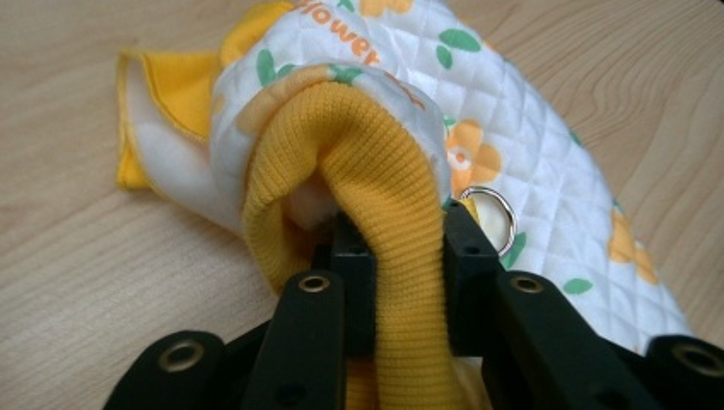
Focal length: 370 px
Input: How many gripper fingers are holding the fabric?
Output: Two fingers
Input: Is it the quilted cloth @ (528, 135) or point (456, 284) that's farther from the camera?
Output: the quilted cloth @ (528, 135)
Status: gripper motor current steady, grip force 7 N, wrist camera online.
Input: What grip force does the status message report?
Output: The reported grip force is 7 N.
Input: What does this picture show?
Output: A black two-fingered gripper is holding the yellow ribbed edge of a white quilted cloth item with a floral print, on a wood-grain surface.
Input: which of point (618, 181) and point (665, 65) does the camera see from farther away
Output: point (665, 65)
